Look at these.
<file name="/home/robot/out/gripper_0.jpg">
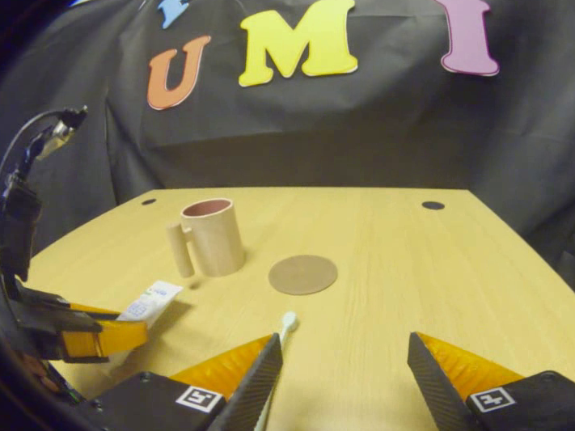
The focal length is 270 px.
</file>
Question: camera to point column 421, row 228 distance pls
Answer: Around 0.443 m.

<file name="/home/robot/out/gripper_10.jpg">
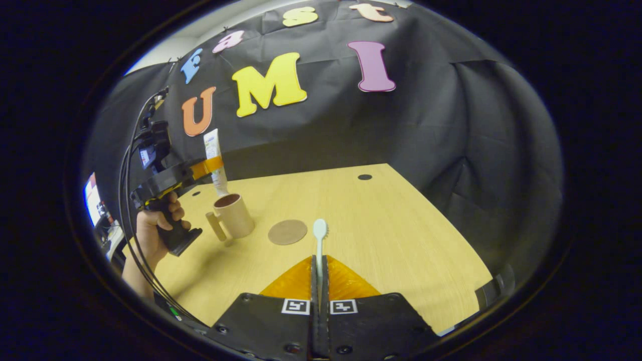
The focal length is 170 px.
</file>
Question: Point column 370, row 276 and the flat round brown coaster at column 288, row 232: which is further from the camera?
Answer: The flat round brown coaster at column 288, row 232.

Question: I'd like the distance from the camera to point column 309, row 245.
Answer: Around 0.316 m.

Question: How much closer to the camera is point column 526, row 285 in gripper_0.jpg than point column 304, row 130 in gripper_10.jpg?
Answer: 0.443 m.

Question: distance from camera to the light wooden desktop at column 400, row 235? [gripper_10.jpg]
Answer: Around 0.298 m.

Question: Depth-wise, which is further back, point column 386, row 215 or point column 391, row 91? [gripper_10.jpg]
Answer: Point column 391, row 91.

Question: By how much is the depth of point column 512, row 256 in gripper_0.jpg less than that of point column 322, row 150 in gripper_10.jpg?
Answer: 0.416 m.

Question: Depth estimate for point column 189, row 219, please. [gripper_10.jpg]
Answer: Around 0.458 m.

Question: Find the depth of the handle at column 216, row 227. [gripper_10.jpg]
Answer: Around 0.303 m.

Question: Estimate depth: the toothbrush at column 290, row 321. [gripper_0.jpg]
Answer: Around 0.260 m.

